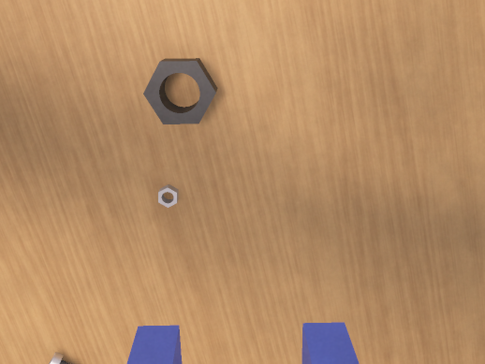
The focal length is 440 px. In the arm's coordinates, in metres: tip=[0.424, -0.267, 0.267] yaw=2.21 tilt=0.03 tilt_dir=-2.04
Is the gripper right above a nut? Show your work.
Nut: at (167, 107)
Going straight down, the gripper lands at: (239, 142)
Offset right in the image ≈ -0.044 m
Offset up in the image ≈ 0.028 m
Image right, in the arm's axes = (cos(yaw), sin(yaw)) = (cos(2.21), sin(2.21)) = (-0.597, 0.803)
Image up, in the arm's axes = (-sin(yaw), cos(yaw)) = (-0.803, -0.597)
Move = offset right · image right + offset up · image up = -0.044 · (-0.597, 0.803) + 0.028 · (-0.803, -0.597) = (0.004, -0.052) m
Target = tip + move = (0.424, -0.267) + (0.004, -0.052) = (0.428, -0.319) m
Length of the move = √(0.004² + (-0.052)²) = 0.052 m
Lined up (within 0.02 m)? 0.052 ≥ 0.02, so no
